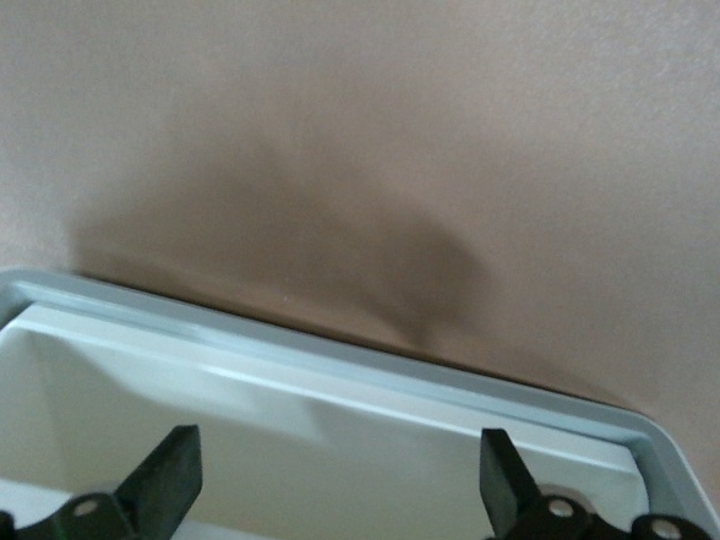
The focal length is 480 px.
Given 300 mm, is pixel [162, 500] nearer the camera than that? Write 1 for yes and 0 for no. 1
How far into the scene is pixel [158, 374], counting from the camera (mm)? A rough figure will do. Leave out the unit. 179
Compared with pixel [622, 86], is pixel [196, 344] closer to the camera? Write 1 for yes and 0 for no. 0
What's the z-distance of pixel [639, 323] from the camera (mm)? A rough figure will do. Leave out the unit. 170
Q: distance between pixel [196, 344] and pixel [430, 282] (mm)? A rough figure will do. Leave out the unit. 92
